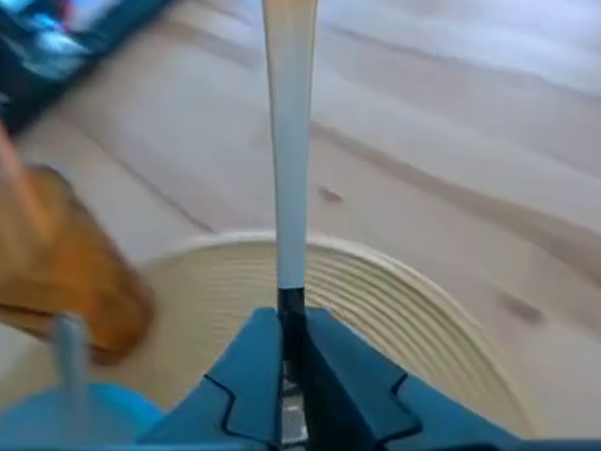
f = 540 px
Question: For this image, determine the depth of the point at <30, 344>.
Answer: 37.2cm.

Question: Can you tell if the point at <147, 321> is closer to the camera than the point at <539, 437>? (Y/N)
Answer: N.

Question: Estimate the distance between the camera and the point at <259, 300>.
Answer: 33.1cm.

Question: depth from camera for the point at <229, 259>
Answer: 35.9cm.

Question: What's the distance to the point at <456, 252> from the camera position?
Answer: 31.2cm.

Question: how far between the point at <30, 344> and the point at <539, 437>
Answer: 32.9cm.

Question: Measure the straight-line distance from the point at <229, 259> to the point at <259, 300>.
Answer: 4.3cm.

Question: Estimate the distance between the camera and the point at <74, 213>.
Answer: 27.0cm.

